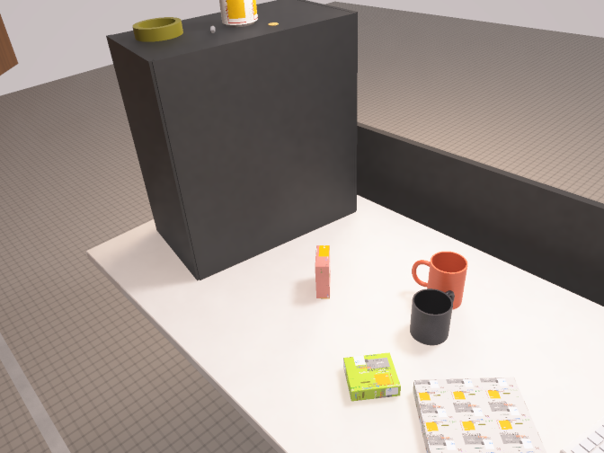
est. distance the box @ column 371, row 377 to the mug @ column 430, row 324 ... 0.151 metres
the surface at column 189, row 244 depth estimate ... 1.116 metres
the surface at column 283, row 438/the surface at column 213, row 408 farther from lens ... The surface at column 213, row 408
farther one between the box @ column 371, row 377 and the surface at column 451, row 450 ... The box @ column 371, row 377
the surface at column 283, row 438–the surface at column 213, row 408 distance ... 0.843 metres
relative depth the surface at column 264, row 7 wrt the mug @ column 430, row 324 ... 0.244 metres
